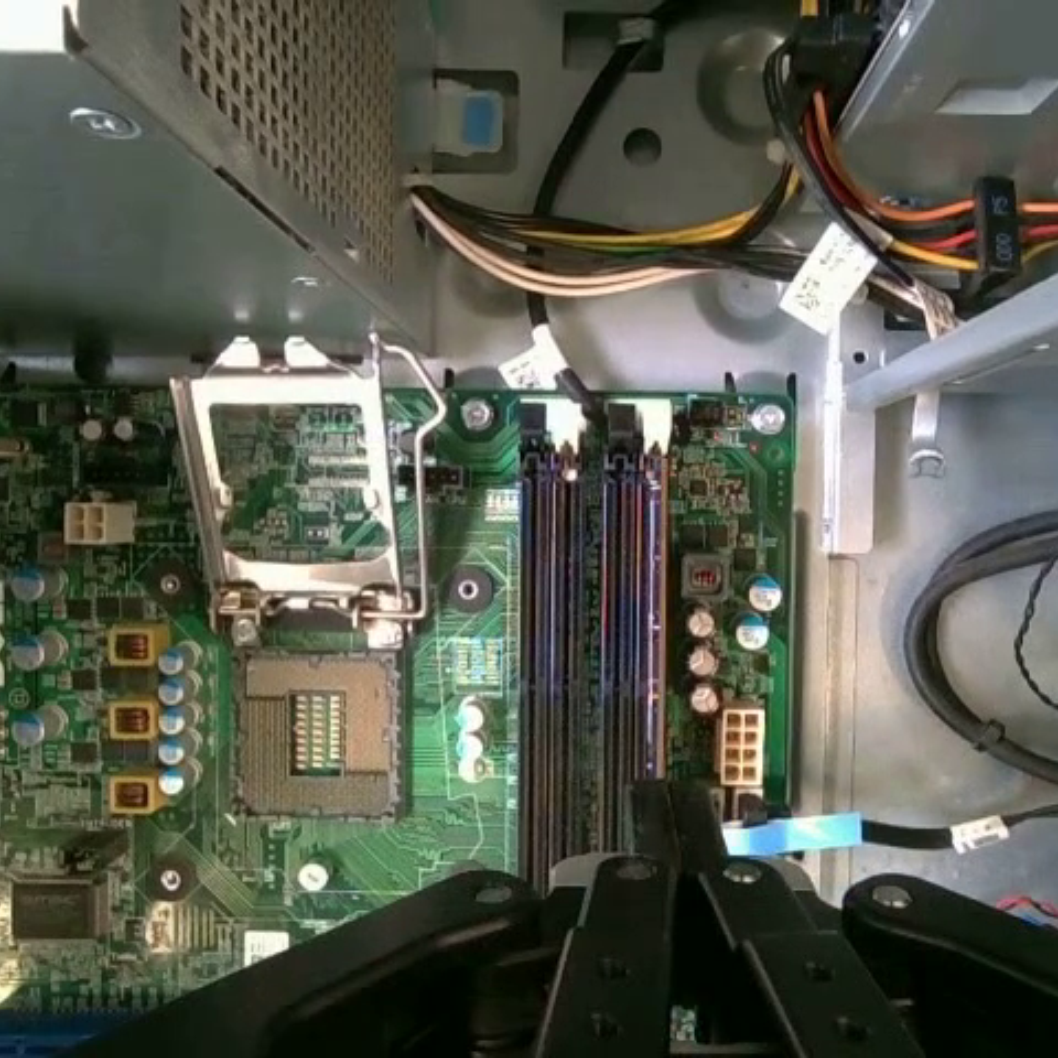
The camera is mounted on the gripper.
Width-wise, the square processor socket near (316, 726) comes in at 1.6 inches.
